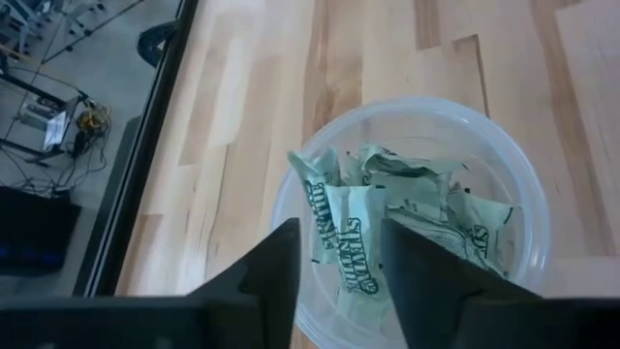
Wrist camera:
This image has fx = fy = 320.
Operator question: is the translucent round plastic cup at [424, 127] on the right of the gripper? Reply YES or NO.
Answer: YES.
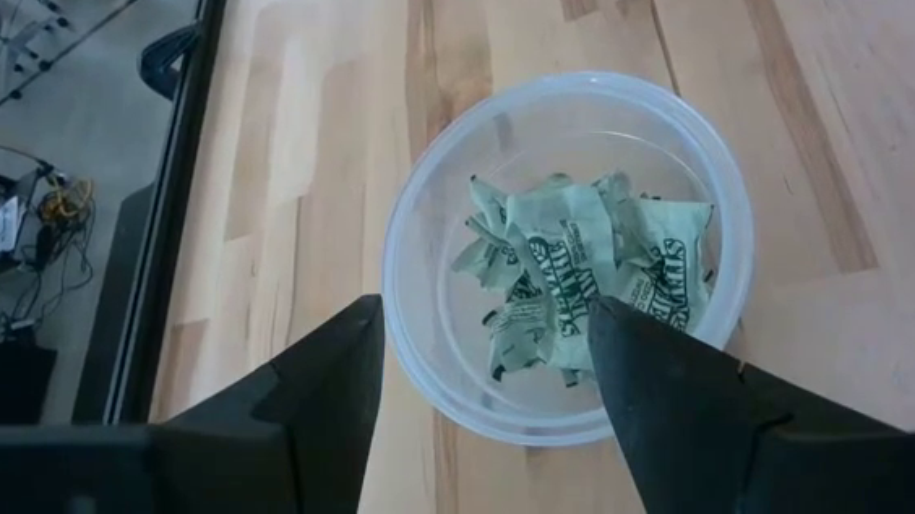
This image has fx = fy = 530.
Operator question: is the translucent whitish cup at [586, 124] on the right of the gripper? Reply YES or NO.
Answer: YES.
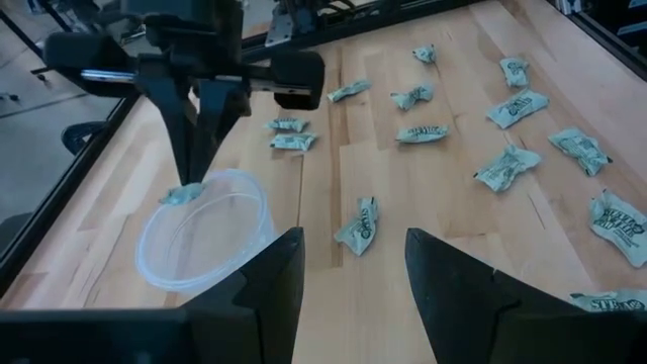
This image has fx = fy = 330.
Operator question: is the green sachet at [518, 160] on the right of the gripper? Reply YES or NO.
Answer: YES.
